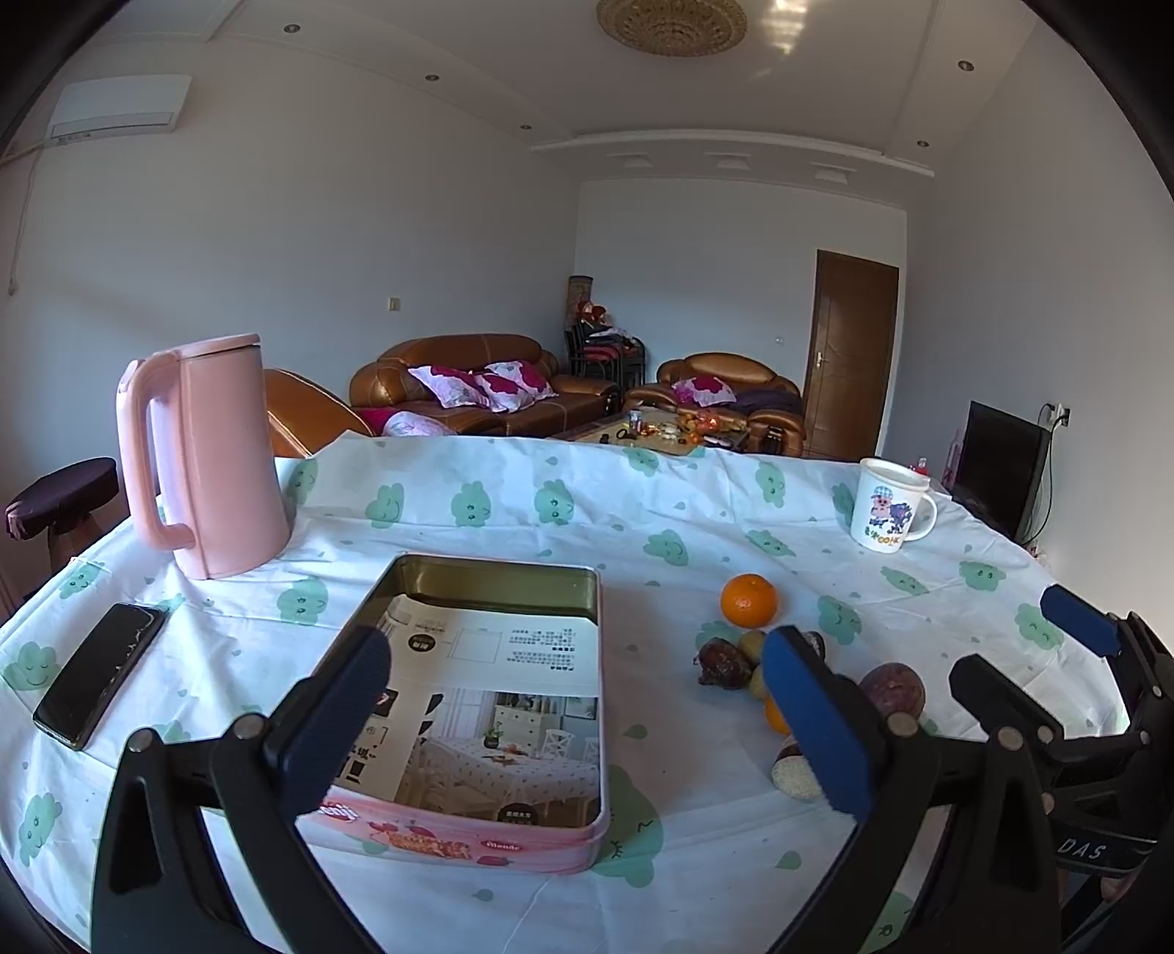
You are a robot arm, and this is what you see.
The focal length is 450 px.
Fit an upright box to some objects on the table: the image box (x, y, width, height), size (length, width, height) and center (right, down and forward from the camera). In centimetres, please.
1. dark dried fruit: [696, 637, 57, 53]; [3.6, 2.4, 2.8]; [8.8, 12.4, 25.7] cm

